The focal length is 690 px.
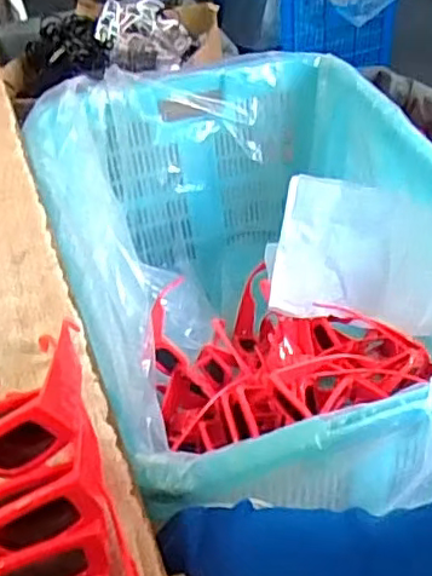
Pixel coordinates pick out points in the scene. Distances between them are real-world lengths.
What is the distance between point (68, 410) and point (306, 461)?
225 mm

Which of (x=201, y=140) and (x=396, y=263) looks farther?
(x=201, y=140)

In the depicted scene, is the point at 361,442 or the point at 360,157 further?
the point at 360,157

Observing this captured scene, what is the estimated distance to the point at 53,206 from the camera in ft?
2.621

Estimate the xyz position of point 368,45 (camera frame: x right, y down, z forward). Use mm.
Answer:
(577, -917, 2568)

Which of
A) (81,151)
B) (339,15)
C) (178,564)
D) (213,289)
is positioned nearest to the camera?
(178,564)

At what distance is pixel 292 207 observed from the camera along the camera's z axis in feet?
3.037

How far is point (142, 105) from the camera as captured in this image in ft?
3.401

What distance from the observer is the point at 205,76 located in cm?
104.7

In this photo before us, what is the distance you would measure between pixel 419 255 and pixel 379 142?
19.4 cm

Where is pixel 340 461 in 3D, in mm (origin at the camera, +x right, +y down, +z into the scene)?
(112, 155, 612)

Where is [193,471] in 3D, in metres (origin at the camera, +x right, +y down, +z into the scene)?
(-0.017, 0.149, 0.571)

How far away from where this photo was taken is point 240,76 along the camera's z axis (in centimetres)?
105.1

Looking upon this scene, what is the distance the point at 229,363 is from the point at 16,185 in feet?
1.312

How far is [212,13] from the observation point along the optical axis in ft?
5.561

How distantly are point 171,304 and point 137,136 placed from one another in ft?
0.851

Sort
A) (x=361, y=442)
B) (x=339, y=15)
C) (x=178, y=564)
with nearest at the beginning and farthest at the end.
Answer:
1. (x=178, y=564)
2. (x=361, y=442)
3. (x=339, y=15)

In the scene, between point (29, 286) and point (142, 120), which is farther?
point (142, 120)

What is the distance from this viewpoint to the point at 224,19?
2.371 metres

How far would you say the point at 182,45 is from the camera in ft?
5.232

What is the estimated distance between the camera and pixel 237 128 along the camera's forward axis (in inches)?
43.11

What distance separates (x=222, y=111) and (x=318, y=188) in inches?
10.10

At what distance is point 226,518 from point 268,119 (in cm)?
72.7
